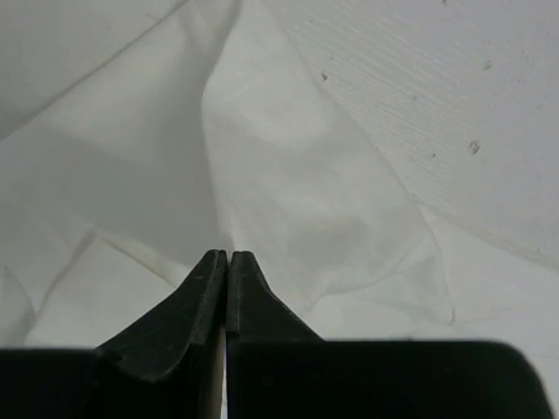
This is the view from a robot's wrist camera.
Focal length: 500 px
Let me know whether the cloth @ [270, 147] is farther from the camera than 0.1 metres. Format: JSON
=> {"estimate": true}
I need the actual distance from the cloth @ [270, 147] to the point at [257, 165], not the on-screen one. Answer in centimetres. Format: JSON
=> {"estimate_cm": 1.1}
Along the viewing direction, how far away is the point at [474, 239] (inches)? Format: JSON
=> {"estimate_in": 11.6}
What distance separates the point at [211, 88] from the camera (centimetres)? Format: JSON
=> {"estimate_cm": 24.6}
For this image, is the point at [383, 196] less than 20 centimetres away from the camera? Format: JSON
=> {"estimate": false}
